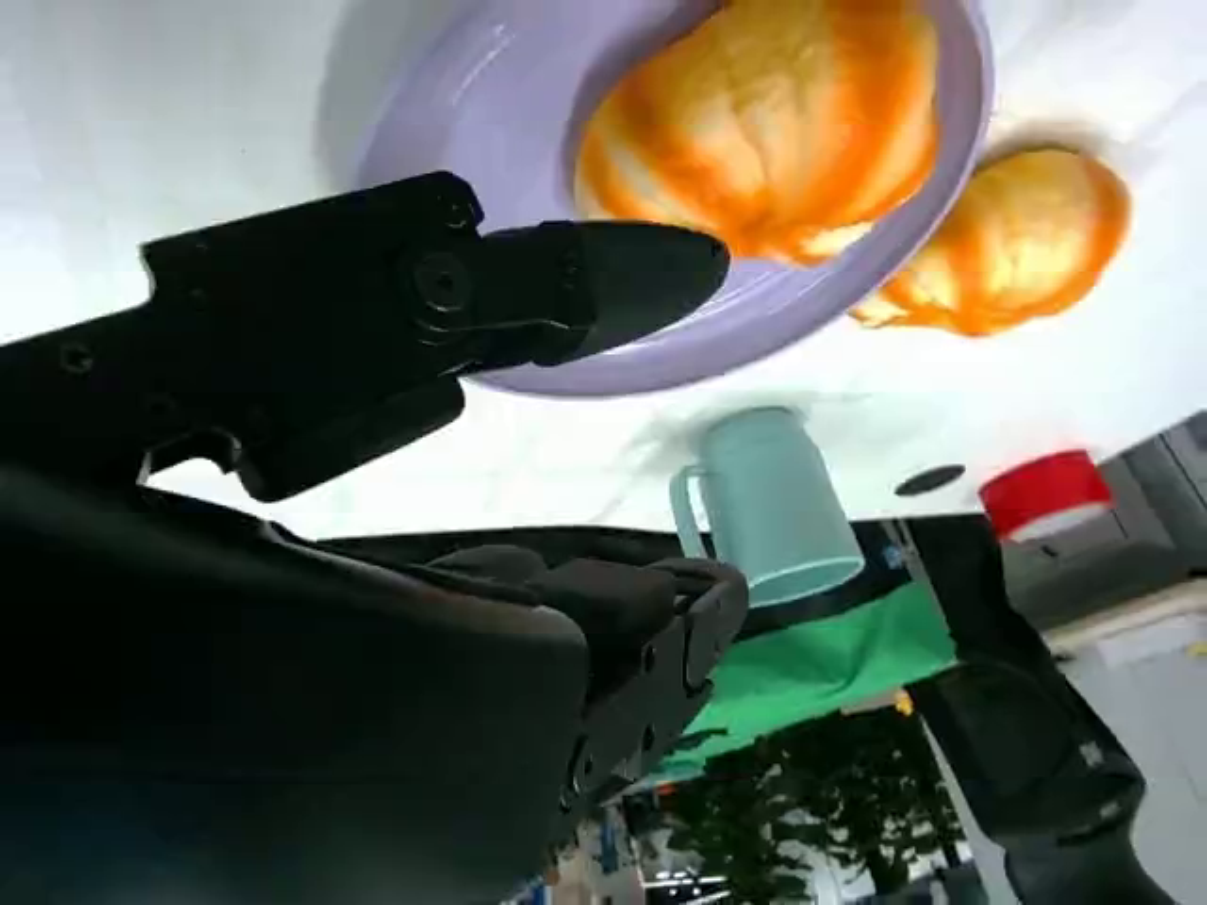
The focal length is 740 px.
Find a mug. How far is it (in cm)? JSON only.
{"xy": [777, 519], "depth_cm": 38.8}
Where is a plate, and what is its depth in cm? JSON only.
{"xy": [496, 98], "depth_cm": 19.8}
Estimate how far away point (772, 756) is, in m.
4.452
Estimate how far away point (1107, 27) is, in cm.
22.2
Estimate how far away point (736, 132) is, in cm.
19.1
